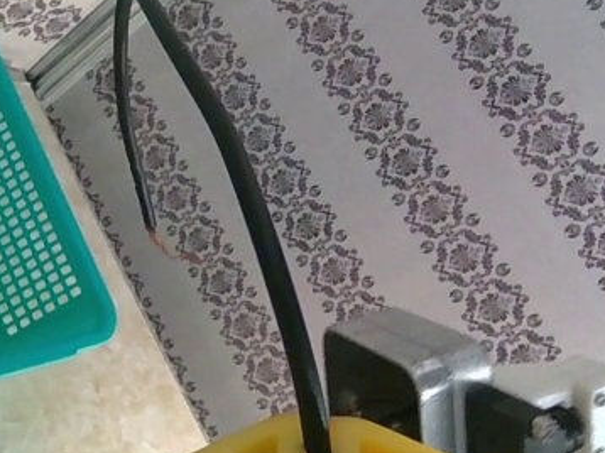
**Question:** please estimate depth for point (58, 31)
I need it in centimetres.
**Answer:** Roughly 82.9 cm

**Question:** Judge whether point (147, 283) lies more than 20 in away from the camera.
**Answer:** Yes

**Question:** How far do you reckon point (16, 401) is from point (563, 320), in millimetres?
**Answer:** Roughly 514 mm

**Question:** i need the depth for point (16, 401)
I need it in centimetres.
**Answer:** Roughly 56.7 cm

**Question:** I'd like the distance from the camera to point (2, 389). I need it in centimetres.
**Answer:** Roughly 56.2 cm

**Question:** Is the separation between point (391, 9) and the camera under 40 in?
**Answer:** Yes

